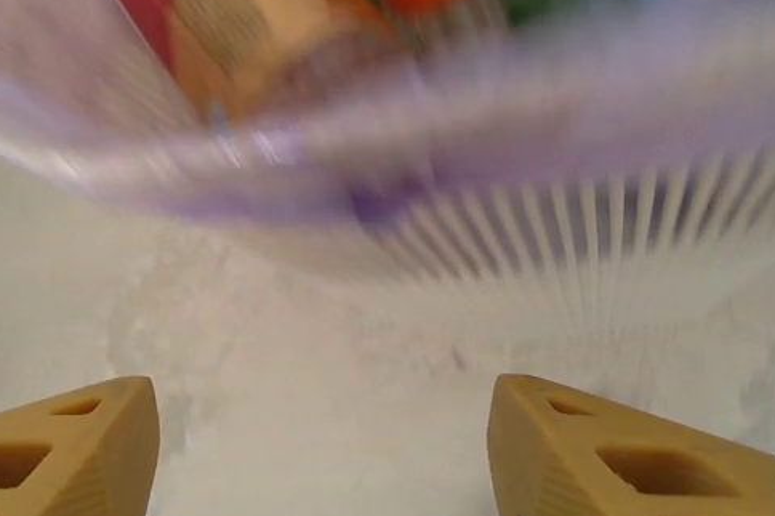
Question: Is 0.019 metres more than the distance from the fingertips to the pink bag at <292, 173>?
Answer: nope

